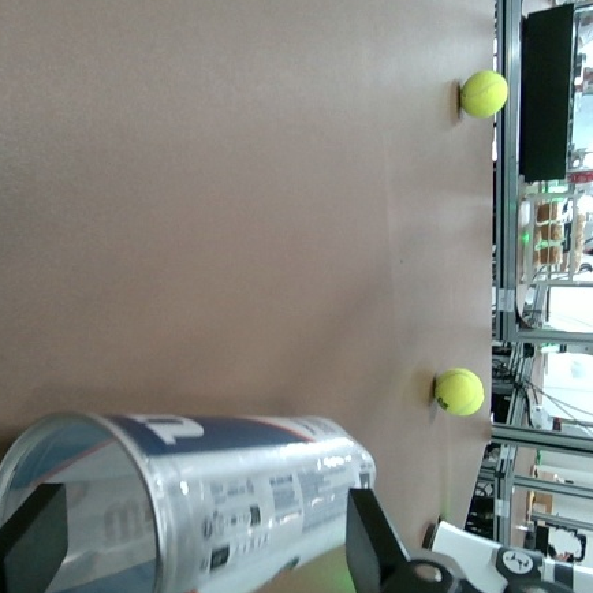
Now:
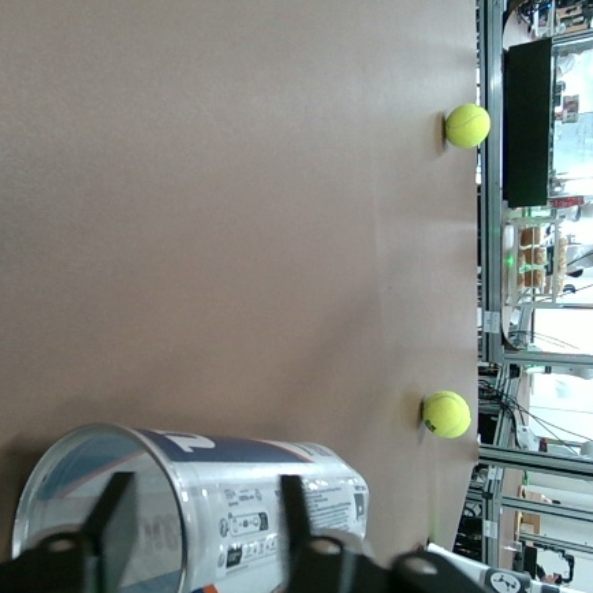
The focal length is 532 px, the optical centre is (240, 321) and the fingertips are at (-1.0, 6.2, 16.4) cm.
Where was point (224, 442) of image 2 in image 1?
[216, 426]
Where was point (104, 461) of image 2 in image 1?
[78, 449]
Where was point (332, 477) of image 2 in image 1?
[336, 456]
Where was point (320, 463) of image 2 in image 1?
[323, 442]
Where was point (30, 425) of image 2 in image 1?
[17, 410]
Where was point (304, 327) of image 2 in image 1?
[311, 301]
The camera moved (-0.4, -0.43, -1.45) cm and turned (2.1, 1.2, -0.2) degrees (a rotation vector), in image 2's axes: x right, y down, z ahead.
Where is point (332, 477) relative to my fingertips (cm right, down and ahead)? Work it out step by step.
In image 1: (336, 456)
Lens distortion: small
Without the rotation = (336, 456) rotated by (-2.1, -1.2, 0.2) degrees = (325, 477)
Disparity in x = 325 − 332 = -7 px, too small to triangulate
Depth ≈ 24.8 cm
Right of the camera = (x − centre x) × depth / focal length = (332 − 240) × 24.8 / 532 = 4.3 cm
Down from the camera = (y − centre y) × depth / focal length = (477 − 321) × 24.8 / 532 = 7.3 cm
From the fingertips = (right, down, depth) − fingertips = (4.3, 7.3, 24.8) − (-1.0, 6.2, 16.4) = (5.3, 1.1, 8.4) cm
Would the fingertips close on that exact spot? no
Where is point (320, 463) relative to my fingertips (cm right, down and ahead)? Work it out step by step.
In image 1: (323, 442)
Lens distortion: small
Without the rotation = (323, 442) rotated by (-2.1, -1.2, 0.2) degrees = (312, 463)
Disparity in x = 312 − 320 = -8 px, too small to triangulate
Depth ≈ 25.0 cm
Right of the camera = (x − centre x) × depth / focal length = (320 − 240) × 25.0 / 532 = 3.8 cm
Down from the camera = (y − centre y) × depth / focal length = (463 − 321) × 25.0 / 532 = 6.7 cm
From the fingertips = (right, down, depth) − fingertips = (3.8, 6.7, 25.0) − (-1.0, 6.2, 16.4) = (4.8, 0.5, 8.6) cm
Would the fingertips close on that exact spot? no
